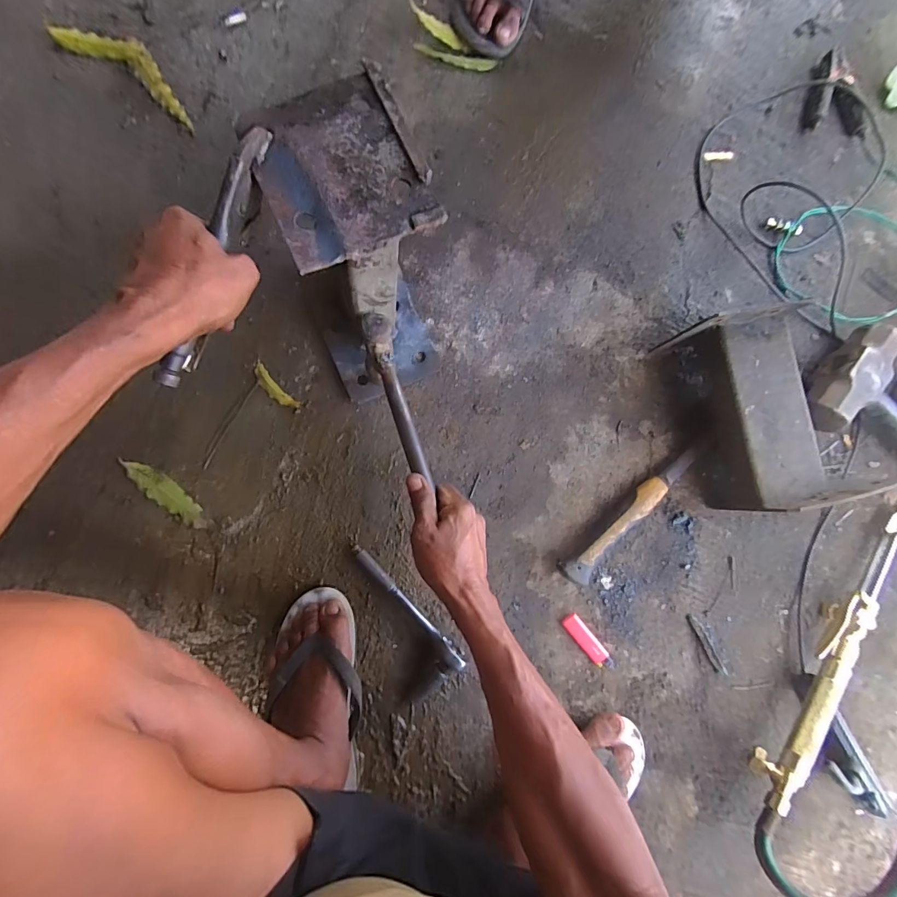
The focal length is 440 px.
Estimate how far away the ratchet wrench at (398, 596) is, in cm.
52.8
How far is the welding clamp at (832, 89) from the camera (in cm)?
68.3
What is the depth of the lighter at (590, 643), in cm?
55.9
